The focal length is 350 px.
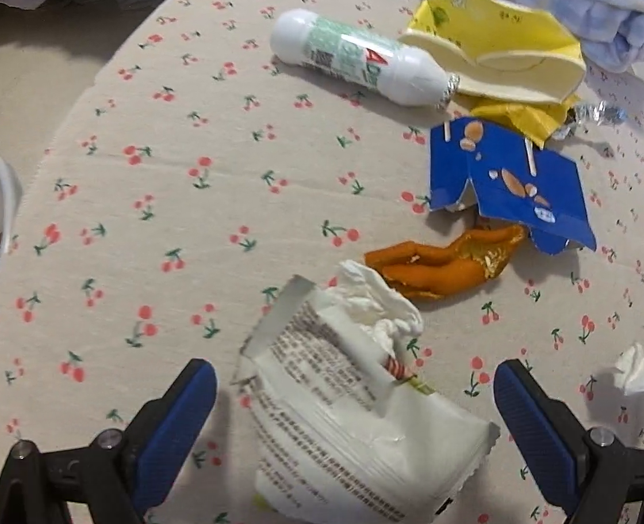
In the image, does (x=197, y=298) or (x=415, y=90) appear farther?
(x=415, y=90)

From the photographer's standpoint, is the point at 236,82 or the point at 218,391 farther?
the point at 236,82

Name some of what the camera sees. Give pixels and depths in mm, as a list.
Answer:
- white plastic bottle [357,57]: 173 mm
- flattened blue carton [513,187]: 165 mm
- cherry-print bedsheet [196,227]: 155 mm
- white printed snack wrapper [346,423]: 106 mm
- yellow carton [507,43]: 182 mm

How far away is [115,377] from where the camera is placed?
0.127 metres

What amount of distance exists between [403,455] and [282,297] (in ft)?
0.233

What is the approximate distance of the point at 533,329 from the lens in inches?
6.26

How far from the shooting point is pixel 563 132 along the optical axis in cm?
19.6

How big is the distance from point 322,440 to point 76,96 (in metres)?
0.791

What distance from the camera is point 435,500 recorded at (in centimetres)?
9.3

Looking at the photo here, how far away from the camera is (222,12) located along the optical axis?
0.216 m

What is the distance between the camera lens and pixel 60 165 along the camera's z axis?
0.513 ft

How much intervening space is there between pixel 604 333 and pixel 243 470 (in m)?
0.214

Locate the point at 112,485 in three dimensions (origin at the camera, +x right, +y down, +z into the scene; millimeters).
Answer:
(-44, 45, 52)

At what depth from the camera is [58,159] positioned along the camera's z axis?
0.157 metres

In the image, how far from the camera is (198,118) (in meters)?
0.177

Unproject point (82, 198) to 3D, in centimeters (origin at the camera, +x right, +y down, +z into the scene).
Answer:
(-12.6, -3.3, 15.2)

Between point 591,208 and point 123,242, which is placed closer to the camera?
point 123,242

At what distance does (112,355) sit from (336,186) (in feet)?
0.431
